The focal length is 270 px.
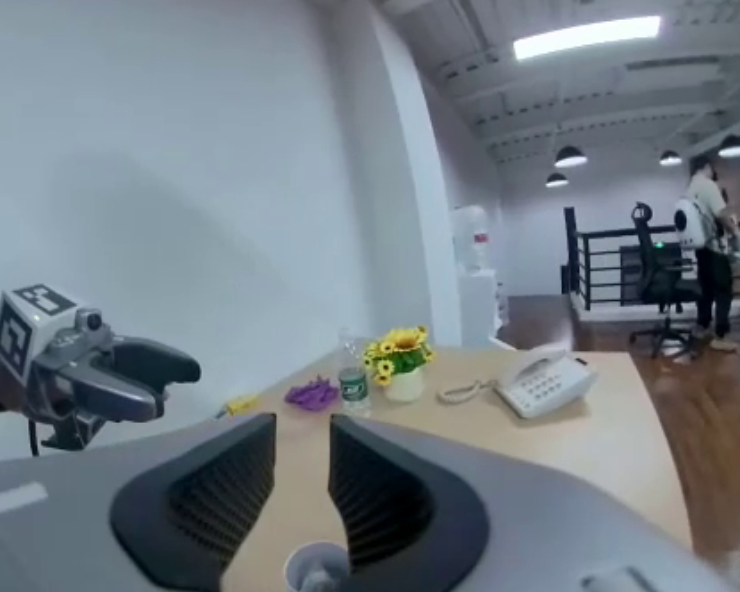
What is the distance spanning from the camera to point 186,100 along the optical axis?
570 mm

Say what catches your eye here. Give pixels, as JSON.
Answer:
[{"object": "cup", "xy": [318, 571]}]

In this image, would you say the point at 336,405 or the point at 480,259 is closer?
the point at 336,405

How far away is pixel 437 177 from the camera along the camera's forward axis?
1.568 m

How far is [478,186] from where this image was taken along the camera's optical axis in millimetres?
4083

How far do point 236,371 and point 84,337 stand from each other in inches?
24.54

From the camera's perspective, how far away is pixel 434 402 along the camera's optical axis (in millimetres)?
678

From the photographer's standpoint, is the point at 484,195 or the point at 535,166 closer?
the point at 484,195

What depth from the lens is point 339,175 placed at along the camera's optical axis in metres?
1.185

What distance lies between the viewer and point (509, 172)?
5315mm

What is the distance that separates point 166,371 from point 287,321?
702 mm

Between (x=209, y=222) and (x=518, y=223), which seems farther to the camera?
(x=518, y=223)

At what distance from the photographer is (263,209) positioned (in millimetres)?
824

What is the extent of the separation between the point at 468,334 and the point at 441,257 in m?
0.790

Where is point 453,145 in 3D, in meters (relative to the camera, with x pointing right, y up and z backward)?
(1.110, 1.851, -3.144)

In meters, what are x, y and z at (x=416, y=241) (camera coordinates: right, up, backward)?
(0.228, 0.260, -1.309)

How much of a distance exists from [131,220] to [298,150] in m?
0.700

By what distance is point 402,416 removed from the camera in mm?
636
